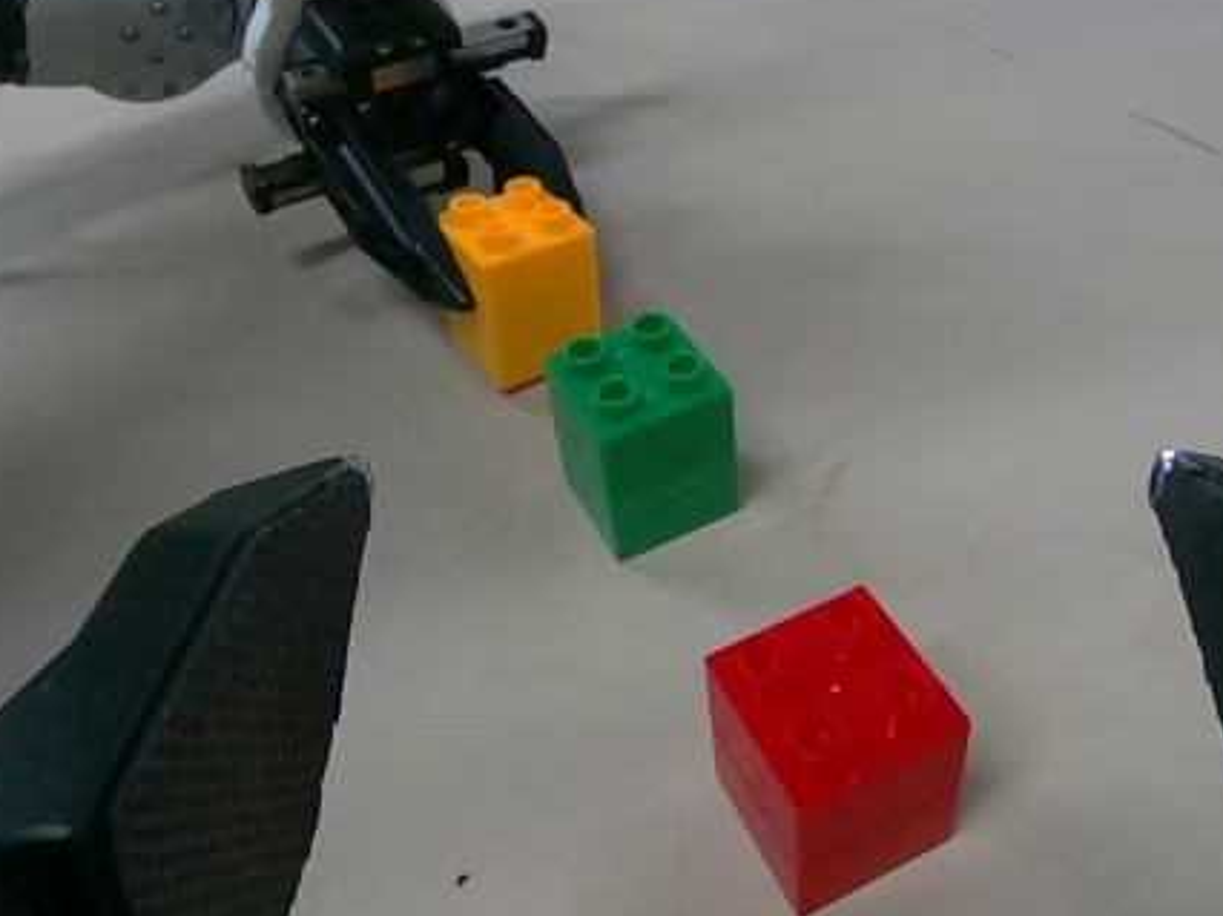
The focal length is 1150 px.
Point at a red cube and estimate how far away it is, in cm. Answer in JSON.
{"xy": [833, 742], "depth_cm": 16.4}
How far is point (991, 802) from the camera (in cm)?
19.4
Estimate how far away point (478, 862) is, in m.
0.20
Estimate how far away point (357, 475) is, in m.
0.09
